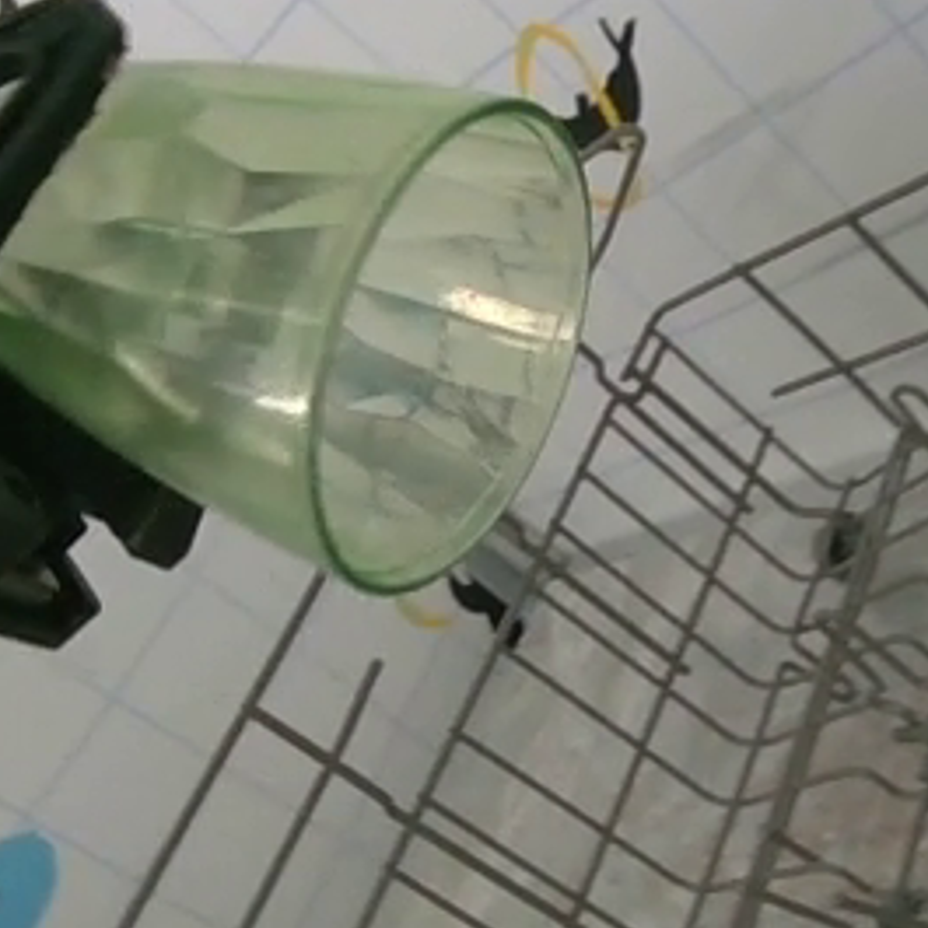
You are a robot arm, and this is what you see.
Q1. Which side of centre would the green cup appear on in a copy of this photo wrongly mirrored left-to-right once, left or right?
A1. right

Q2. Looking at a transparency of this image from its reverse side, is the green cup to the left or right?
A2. right

